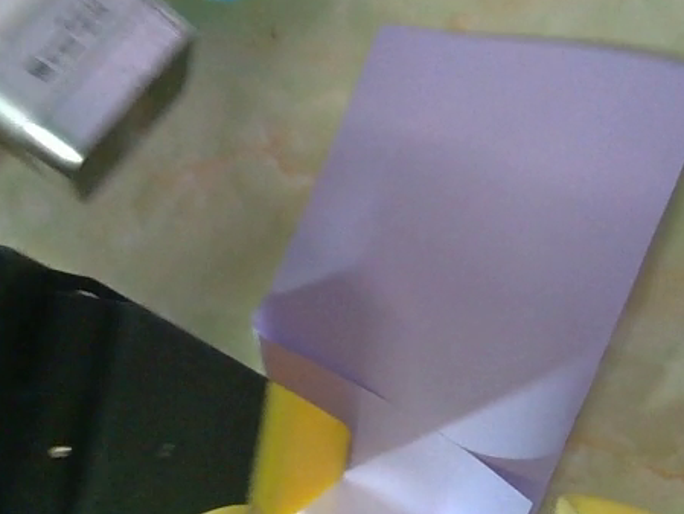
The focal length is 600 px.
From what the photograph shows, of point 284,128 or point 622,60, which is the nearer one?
point 622,60

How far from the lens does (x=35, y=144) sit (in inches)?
4.96

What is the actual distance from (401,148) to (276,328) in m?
0.065

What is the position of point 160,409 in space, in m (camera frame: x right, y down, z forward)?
(-0.036, 0.031, 0.121)

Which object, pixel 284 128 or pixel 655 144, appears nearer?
pixel 655 144

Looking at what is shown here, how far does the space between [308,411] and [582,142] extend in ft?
0.313

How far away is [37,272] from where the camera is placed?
0.392ft

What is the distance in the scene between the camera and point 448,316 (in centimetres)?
15.4

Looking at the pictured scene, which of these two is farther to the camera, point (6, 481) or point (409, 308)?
point (409, 308)

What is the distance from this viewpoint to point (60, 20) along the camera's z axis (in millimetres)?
129

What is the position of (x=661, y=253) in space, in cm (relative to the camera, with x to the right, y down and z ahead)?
(7.4, -0.1, 13.1)

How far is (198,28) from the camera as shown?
0.227 meters

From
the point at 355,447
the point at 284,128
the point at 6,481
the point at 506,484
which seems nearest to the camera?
the point at 6,481

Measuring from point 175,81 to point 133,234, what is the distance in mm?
88

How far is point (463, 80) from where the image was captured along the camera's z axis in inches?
6.59

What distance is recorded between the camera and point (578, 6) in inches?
6.10

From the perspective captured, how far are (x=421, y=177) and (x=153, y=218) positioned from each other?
0.102 meters

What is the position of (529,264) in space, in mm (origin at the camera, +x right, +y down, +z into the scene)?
(47, 2, 146)

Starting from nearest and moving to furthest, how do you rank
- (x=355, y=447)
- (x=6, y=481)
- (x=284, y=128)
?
(x=6, y=481) < (x=355, y=447) < (x=284, y=128)

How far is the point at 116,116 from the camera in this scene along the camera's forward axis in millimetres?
130

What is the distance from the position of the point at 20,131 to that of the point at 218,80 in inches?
3.97

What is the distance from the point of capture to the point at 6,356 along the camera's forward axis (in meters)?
0.110
